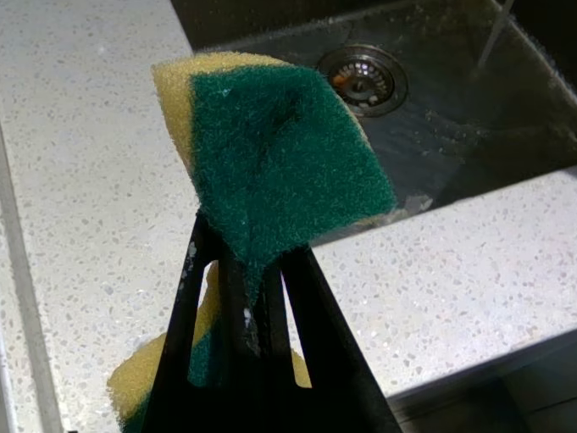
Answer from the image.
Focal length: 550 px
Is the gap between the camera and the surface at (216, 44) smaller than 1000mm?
yes
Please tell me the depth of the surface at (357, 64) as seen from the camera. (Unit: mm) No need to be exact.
approximately 758mm
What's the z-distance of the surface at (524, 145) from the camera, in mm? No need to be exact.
approximately 721mm
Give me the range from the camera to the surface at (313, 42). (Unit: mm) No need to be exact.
approximately 766mm
